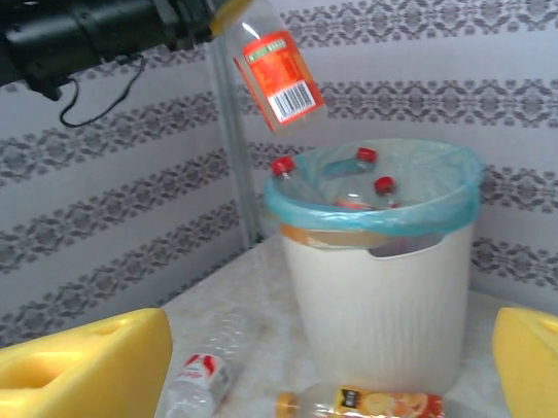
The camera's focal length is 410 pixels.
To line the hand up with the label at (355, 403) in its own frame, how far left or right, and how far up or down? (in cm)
3.1 centimeters to the right and 37.4 centimeters down

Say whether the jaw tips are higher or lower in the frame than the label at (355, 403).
Higher

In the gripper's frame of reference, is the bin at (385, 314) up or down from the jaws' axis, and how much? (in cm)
26.7 centimeters down

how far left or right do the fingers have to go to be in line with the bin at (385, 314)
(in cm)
6.3 centimeters to the right

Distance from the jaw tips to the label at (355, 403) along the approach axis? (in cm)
Approximately 24.0 centimeters

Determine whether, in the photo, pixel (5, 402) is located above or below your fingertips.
Below

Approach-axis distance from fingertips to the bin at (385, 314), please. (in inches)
Approximately 10.8 inches

